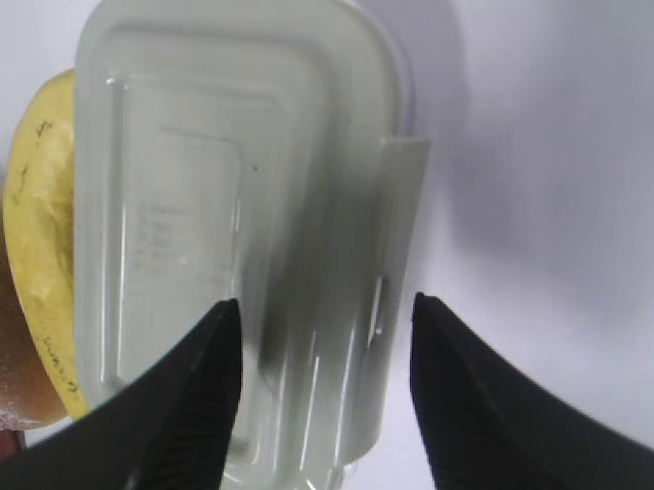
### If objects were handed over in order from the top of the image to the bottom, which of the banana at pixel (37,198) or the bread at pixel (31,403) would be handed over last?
The bread

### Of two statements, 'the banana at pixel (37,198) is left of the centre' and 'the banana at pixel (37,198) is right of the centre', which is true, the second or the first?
The first

